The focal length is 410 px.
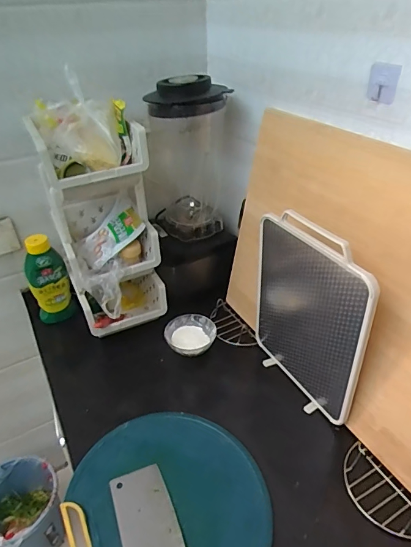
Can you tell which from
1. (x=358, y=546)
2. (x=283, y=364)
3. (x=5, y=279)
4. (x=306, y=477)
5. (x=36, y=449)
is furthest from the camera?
(x=36, y=449)

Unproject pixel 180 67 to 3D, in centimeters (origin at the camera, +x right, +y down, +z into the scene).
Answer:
(-6.4, -52.3, 103.0)

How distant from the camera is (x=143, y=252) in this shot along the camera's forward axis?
97.9cm

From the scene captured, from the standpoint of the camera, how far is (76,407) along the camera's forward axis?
111.2 cm

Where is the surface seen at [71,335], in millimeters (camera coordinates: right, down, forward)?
(-393, 182, 1193)

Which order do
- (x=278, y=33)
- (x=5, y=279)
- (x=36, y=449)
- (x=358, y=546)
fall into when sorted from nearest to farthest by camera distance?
(x=358, y=546) → (x=278, y=33) → (x=5, y=279) → (x=36, y=449)

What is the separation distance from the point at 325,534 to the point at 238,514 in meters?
0.138

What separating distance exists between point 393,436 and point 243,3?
0.912 meters

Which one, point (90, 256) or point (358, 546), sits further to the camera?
point (90, 256)

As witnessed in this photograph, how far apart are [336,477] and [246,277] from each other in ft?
1.630

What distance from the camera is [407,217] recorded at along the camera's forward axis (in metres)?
0.628

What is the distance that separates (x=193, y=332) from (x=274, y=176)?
42.1 cm

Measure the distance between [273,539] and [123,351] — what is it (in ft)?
1.855

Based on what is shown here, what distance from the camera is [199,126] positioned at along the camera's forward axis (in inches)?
42.24

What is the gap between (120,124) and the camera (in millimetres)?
826

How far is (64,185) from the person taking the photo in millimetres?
774

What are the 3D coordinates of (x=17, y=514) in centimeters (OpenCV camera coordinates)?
(-57.1, 73.4, 123.3)

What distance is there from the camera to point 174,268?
1066mm

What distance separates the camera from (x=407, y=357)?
649mm

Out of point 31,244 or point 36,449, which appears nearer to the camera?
point 31,244

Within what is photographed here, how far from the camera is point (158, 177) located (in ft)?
3.491

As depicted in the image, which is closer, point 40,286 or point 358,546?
point 358,546

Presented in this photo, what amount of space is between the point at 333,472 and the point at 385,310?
1.000ft
